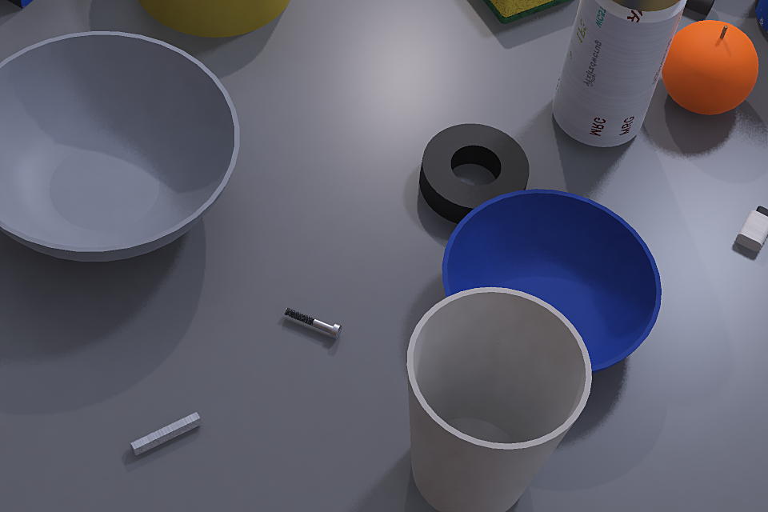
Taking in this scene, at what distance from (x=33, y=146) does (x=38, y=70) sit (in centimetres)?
4.7

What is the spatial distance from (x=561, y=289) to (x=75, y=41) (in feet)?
1.10

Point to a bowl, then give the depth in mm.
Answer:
[562,266], 881 mm

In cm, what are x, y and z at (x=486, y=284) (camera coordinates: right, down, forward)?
(6.2, 1.7, 86.8)

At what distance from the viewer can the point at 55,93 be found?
2.951 ft

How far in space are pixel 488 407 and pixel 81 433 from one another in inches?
8.91

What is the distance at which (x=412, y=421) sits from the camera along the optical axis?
73.4 centimetres

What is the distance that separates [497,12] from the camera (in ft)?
3.27

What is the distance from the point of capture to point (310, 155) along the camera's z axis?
36.16 inches

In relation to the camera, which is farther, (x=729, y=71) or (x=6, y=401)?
(x=729, y=71)

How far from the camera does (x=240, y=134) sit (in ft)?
3.03

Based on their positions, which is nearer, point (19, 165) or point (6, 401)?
point (6, 401)

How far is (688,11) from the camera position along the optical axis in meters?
1.02

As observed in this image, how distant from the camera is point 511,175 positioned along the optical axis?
89.9 cm

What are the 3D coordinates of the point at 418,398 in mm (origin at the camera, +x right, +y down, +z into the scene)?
(17, 69, 696)

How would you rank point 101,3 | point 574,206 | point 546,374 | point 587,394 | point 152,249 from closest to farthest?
1. point 587,394
2. point 546,374
3. point 152,249
4. point 574,206
5. point 101,3

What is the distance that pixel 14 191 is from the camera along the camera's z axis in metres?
0.87

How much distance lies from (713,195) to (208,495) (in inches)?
14.94
